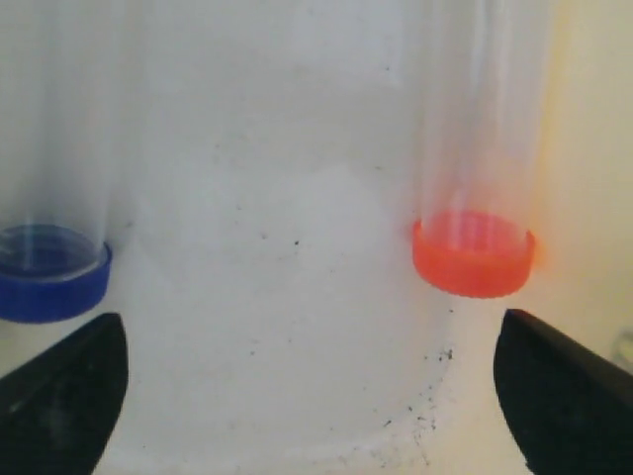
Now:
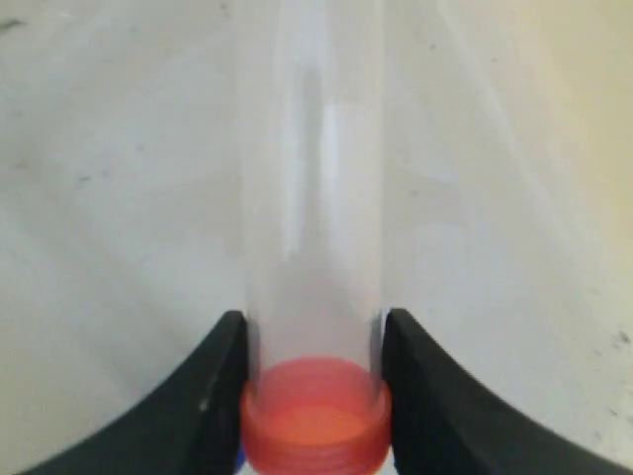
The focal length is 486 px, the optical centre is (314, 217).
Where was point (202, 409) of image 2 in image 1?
on the gripper
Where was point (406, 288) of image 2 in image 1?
[395, 225]
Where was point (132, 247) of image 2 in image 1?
[147, 98]
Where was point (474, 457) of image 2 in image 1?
on the gripper
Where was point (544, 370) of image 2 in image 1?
[474, 328]
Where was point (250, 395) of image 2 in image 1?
moved
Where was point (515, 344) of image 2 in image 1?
[461, 301]
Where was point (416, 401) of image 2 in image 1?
on the gripper
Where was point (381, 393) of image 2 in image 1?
on the gripper
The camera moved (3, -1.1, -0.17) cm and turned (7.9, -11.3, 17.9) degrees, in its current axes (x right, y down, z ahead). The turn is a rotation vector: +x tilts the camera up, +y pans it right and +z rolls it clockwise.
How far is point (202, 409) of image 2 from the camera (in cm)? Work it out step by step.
Match in image 1: it moves with the camera, so can't triangulate
Depth by eye ≈ 7.7 cm
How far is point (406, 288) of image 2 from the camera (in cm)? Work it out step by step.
Match in image 1: (395, 225)
Lens distortion: small
Corrected for the turn = (395, 225) rotated by (-7.9, 11.3, -17.9) degrees = (507, 251)
Shift in x = 507 - 406 = 101 px
Pixels from centre = 507 - 314 = 193 px
Depth = (focal length × move right - pixels from centre × move ahead) / shift = (486 × 3 - 193 × (-0.17)) / 101 = (1458 - (-32.81)) / 101 = 1490.81 / 101 = 14.8 cm
